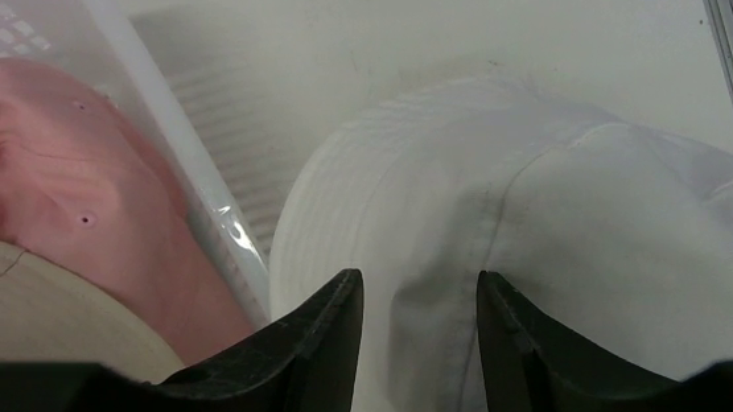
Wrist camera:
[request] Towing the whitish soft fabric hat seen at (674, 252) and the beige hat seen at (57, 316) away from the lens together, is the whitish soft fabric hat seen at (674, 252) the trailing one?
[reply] Yes.
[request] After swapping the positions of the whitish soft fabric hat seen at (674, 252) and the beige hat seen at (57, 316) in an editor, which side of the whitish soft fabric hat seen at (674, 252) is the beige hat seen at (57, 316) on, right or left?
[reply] Right.
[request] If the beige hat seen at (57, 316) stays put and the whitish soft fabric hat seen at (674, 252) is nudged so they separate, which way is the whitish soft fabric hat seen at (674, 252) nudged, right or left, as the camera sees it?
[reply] Right.
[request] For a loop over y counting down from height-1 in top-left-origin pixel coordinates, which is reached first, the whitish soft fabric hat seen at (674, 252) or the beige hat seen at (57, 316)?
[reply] The beige hat.
